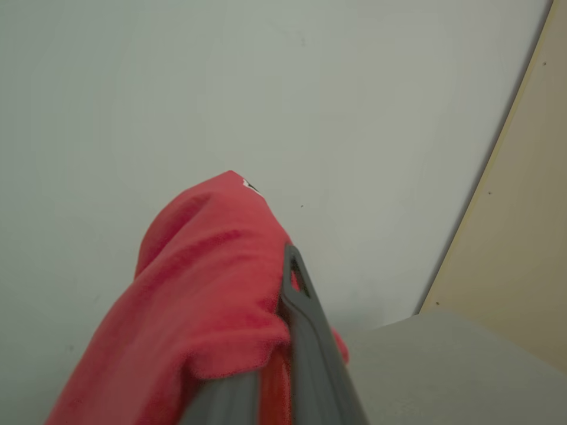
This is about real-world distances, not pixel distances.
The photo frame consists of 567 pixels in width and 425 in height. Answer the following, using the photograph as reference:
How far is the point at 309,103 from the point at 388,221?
0.38m

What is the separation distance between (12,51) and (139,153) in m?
0.16

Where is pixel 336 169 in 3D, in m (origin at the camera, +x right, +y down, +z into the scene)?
(0.105, -0.086, 0.589)

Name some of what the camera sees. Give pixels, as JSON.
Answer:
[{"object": "red clothing", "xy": [204, 307]}]

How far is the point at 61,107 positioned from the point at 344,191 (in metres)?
0.48

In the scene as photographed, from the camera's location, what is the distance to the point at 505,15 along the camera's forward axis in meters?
0.72

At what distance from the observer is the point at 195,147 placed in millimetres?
428

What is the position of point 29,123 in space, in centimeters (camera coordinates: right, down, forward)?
(-28.4, -10.1, 31.9)

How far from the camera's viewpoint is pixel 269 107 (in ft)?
1.54

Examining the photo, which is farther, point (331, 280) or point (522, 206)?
point (522, 206)

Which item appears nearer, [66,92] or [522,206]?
[66,92]

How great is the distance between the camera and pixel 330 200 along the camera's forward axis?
0.61m

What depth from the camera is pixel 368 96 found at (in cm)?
57.2

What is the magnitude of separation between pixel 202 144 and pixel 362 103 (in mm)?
321

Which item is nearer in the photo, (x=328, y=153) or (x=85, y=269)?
(x=85, y=269)

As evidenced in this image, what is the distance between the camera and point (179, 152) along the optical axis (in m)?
0.42

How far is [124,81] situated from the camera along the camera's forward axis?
35.8 cm

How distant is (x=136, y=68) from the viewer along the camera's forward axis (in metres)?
0.36
